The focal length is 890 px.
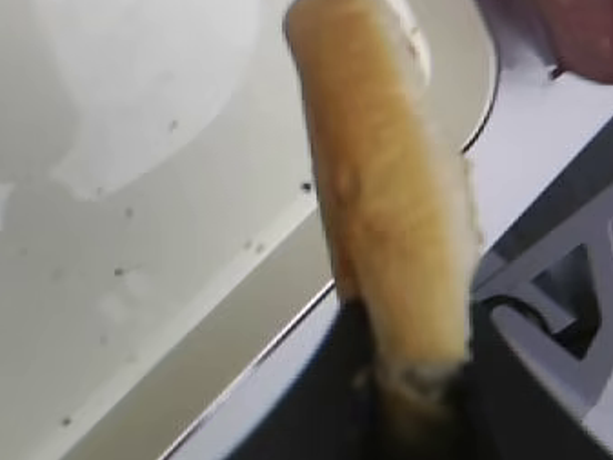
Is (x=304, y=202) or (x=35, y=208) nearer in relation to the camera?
(x=35, y=208)

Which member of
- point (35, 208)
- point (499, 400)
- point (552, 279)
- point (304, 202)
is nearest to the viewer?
point (499, 400)

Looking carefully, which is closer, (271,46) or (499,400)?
(499,400)

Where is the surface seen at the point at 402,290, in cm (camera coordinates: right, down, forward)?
(1.0, 0.6, 9.6)

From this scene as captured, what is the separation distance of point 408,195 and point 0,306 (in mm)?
180

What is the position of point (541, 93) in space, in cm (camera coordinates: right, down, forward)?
(9.0, -5.2, 33.4)

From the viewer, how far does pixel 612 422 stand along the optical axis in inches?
20.90

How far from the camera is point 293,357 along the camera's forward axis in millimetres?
308

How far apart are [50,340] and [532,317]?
1.272 feet

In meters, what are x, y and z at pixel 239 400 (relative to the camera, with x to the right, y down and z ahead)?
(-0.021, 0.055, 0.301)

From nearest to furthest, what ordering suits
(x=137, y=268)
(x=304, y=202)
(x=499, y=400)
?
(x=499, y=400) < (x=137, y=268) < (x=304, y=202)

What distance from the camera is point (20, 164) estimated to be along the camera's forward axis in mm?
241

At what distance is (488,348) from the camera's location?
10.0 centimetres

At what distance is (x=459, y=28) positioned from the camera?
11.16 inches

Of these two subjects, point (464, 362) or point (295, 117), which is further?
point (295, 117)

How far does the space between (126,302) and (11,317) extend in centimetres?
3.1

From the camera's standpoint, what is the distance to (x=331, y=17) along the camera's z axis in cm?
10.7

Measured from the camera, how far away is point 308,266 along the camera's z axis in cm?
28.2

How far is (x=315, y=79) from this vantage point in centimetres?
10.5

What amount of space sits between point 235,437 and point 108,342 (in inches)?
2.40

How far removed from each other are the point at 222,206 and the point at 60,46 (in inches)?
2.65

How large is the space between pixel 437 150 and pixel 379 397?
0.03 meters

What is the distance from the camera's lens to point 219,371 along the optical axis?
0.27 metres
